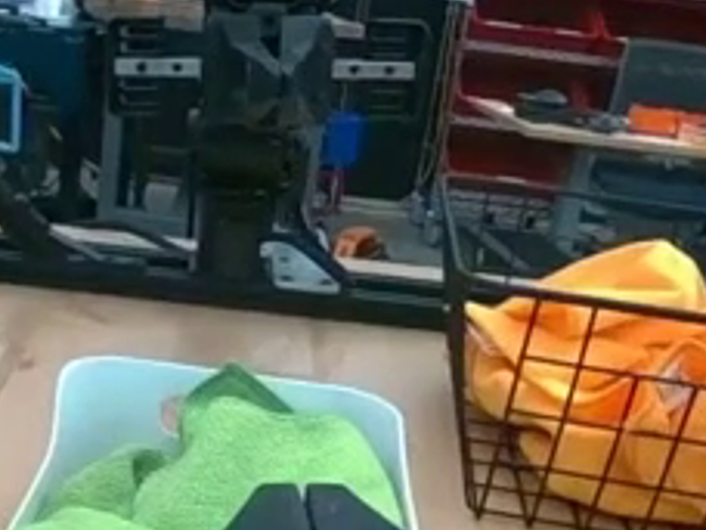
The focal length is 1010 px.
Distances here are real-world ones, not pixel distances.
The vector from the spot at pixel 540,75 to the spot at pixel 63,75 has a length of 6 feet.
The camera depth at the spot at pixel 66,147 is 9 feet.
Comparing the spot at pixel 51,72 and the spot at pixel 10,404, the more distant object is the spot at pixel 51,72.
